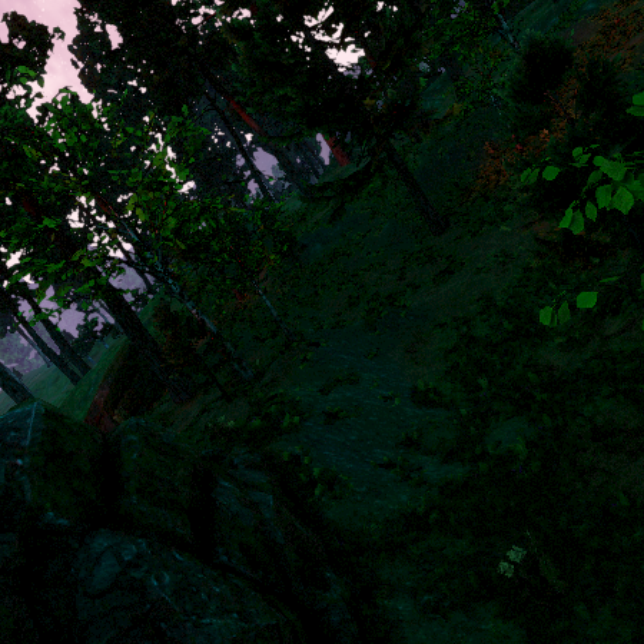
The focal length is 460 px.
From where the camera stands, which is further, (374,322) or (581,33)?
(581,33)

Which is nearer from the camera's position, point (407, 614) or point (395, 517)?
point (407, 614)

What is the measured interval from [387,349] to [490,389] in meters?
4.81

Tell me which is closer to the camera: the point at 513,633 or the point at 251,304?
the point at 513,633

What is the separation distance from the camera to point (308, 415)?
11.1m

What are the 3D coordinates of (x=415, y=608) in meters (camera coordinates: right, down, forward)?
(1.12, 3.42, 5.93)

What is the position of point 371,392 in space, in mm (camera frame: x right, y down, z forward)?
(1315, 1861, 12721)

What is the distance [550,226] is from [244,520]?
14786 millimetres

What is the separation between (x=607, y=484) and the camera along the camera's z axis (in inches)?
271

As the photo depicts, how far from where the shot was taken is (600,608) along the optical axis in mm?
5276

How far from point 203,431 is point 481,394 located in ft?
25.6

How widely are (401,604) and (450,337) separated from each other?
1018 cm

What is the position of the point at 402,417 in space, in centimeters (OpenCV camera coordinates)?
(192, 223, 1133)

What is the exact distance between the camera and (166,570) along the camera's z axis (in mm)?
4926

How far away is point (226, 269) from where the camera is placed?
122ft

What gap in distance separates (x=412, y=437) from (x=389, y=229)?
55.2 ft

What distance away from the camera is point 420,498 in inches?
316

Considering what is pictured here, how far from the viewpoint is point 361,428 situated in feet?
35.9

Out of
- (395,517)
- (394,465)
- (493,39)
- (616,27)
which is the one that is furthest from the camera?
(493,39)

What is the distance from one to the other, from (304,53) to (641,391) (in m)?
18.5

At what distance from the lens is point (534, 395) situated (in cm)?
1049

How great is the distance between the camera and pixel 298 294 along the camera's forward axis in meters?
26.3

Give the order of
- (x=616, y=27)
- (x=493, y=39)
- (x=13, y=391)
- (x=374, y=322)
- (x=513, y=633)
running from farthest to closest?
(x=493, y=39), (x=13, y=391), (x=616, y=27), (x=374, y=322), (x=513, y=633)
